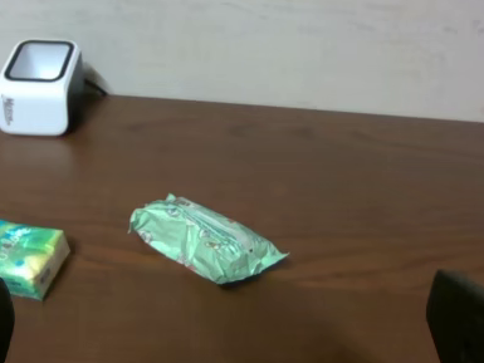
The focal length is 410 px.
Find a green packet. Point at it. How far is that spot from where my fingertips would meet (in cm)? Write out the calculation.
Where the fingertips would meet: at (211, 313), depth ≈ 9.5 cm
Green packet: at (200, 239), depth ≈ 30.7 cm
Forward = object depth - fingertip depth = 30.7 - 9.5 = 21.2 cm
Right of the fingertips ≈ -0.9 cm
Down from the fingertips ≈ 2.2 cm
Total distance = sqrt(forward^2 + right^2 + down^2) = sqrt(21.2^2 + (-0.9)^2 + 2.2^2) = 21.3 cm
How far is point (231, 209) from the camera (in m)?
0.39
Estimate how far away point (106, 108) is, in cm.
57.2
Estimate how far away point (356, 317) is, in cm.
28.9
